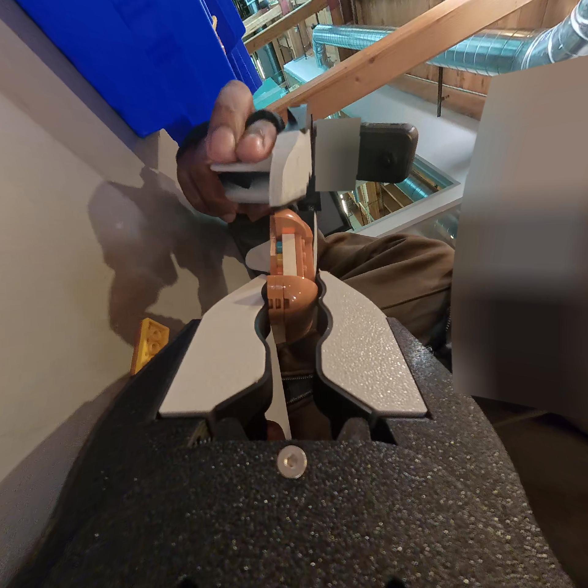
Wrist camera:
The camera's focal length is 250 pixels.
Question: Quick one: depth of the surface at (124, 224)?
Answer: about 161 millimetres

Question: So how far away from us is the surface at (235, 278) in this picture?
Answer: about 309 millimetres

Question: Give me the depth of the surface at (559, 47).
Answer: about 1342 millimetres

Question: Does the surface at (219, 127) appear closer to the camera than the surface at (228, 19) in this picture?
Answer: yes

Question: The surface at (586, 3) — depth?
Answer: about 1162 millimetres

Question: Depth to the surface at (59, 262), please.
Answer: about 111 millimetres

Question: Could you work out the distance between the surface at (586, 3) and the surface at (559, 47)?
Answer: about 193 millimetres

